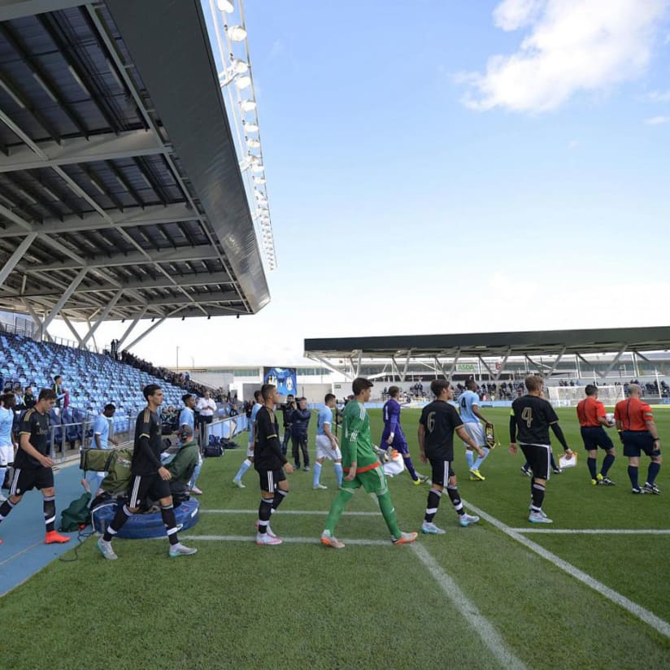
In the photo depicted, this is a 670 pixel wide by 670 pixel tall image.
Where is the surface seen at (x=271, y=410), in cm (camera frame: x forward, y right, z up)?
(533, -82, -97)

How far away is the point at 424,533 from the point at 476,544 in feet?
2.12

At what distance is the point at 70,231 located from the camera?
58.1 ft

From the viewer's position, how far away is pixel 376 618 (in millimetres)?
3145

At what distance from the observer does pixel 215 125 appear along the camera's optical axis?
1152cm

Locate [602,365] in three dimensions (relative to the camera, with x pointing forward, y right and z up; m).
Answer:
(70.88, 46.14, -5.25)

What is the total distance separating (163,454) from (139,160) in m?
10.2

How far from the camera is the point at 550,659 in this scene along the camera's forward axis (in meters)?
2.66

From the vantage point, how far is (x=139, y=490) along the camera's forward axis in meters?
4.35

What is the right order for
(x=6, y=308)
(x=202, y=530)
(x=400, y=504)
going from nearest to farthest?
(x=202, y=530), (x=400, y=504), (x=6, y=308)

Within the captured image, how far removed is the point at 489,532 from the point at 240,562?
3.06 metres

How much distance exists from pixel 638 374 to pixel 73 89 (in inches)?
3202

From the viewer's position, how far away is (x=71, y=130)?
1195 centimetres

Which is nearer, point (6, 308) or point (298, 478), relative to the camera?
point (298, 478)

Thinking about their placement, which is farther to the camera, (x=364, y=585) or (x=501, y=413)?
(x=501, y=413)

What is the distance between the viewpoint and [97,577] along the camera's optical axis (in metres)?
3.95

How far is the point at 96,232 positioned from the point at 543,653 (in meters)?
22.5

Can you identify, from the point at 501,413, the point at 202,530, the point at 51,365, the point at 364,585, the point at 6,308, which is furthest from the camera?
the point at 6,308

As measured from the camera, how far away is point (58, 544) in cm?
493

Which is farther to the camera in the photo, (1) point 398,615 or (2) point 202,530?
(2) point 202,530

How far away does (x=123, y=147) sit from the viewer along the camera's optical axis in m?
12.0

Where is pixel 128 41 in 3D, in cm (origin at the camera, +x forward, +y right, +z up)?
(807, -406, 576)

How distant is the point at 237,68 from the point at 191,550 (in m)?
12.7
